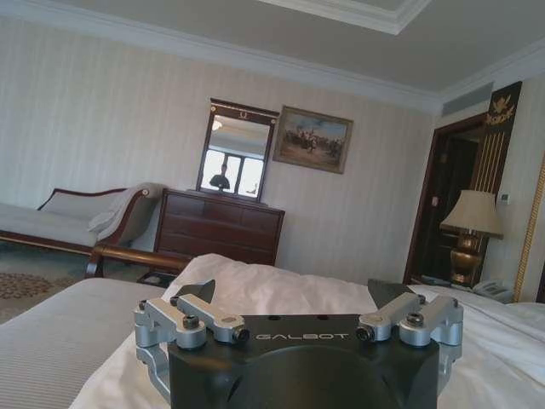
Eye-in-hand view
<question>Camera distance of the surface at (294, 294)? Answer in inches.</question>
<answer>49.7 in</answer>
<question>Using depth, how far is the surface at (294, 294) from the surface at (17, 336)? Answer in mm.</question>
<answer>866 mm</answer>
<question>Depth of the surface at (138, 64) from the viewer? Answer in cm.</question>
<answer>348.1 cm</answer>
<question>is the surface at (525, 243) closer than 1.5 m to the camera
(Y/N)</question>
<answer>N</answer>
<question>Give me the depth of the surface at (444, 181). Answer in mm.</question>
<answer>3710 mm</answer>
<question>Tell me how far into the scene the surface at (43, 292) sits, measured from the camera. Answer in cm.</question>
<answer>235.1 cm</answer>
